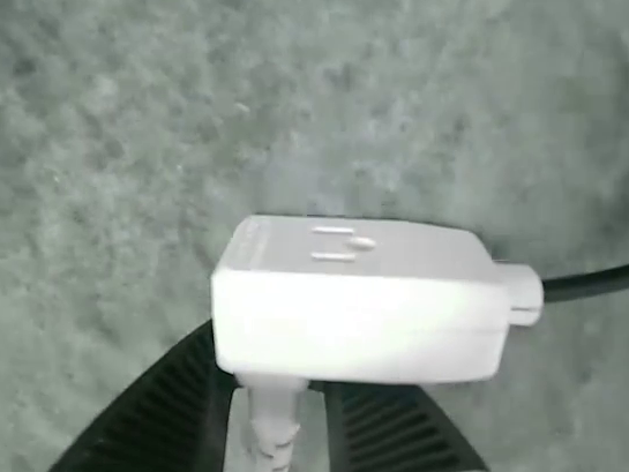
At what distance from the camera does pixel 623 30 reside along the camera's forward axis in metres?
0.089

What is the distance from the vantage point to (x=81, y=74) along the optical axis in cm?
9.6

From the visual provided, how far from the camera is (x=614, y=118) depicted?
3.77 inches

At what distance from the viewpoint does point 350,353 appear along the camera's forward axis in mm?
91

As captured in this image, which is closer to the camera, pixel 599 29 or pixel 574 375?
pixel 599 29

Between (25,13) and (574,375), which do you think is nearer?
(25,13)

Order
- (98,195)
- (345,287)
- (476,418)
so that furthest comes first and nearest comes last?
(476,418) > (98,195) > (345,287)

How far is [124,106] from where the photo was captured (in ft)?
0.324

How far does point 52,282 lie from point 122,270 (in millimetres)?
17

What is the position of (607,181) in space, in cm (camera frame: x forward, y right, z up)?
(10.1, 5.7, 1.1)

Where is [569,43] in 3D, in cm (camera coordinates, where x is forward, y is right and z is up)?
(9.0, 4.4, 3.3)

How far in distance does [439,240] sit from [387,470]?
42 mm

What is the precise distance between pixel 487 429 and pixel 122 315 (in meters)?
0.095

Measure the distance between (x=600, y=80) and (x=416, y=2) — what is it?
36mm

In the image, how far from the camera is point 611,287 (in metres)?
0.106

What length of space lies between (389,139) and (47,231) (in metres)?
0.074

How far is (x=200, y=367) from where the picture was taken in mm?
103

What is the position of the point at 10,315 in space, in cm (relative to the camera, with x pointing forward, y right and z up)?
(12.2, -7.1, -1.9)

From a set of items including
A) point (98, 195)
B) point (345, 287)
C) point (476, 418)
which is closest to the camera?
point (345, 287)

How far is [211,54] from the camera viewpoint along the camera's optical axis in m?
0.094

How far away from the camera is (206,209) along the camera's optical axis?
0.353 feet

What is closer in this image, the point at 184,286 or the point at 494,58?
the point at 494,58

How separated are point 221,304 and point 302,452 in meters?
0.070
